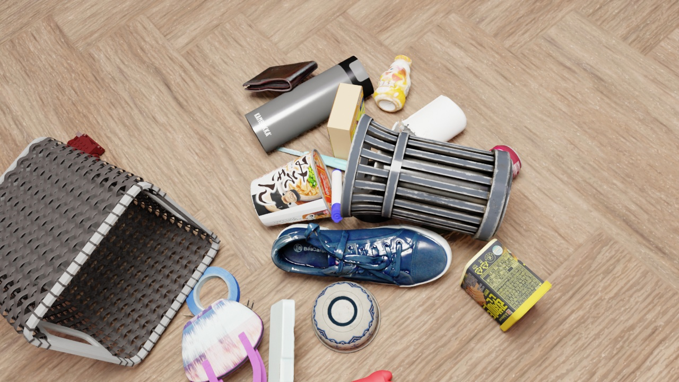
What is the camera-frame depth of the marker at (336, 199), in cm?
84.3
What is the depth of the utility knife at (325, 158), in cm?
91.6
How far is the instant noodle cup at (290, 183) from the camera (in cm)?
84.8
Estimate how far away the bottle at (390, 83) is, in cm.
93.7
